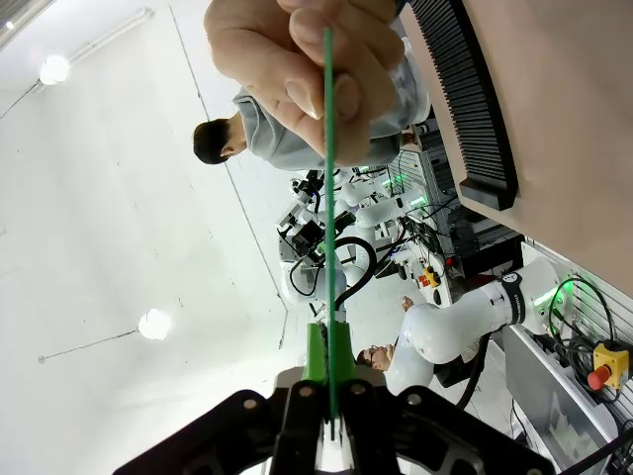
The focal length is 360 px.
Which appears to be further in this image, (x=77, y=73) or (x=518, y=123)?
(x=77, y=73)

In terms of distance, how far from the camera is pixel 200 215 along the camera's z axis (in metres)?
4.869

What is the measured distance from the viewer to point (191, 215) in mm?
4835

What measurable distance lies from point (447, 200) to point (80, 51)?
16.441ft

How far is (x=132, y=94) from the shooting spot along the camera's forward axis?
161.22 inches

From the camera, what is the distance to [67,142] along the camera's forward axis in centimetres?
404.2

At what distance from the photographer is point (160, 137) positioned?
439.0 cm

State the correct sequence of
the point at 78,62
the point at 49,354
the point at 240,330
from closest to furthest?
1. the point at 49,354
2. the point at 78,62
3. the point at 240,330

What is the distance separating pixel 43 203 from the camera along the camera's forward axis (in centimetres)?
385.2

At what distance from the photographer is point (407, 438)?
94 millimetres

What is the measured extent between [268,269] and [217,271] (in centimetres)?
78.4

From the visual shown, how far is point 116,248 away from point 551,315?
5317 millimetres

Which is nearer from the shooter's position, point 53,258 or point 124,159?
point 53,258

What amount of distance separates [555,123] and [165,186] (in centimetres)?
492.7

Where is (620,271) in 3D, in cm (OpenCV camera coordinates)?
(38.7, 3.4, 33.5)

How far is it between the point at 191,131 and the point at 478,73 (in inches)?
181.32

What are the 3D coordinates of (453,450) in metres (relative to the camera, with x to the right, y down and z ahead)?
(0.038, 0.057, 0.083)

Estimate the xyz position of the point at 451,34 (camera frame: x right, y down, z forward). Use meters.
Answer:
(0.237, -0.372, 0.522)

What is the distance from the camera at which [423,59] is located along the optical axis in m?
0.743

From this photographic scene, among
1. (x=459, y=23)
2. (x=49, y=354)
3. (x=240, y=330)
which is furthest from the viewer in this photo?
(x=240, y=330)

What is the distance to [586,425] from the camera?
0.584 meters

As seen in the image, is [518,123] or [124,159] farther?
[124,159]

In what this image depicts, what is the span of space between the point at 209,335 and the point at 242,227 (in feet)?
6.037
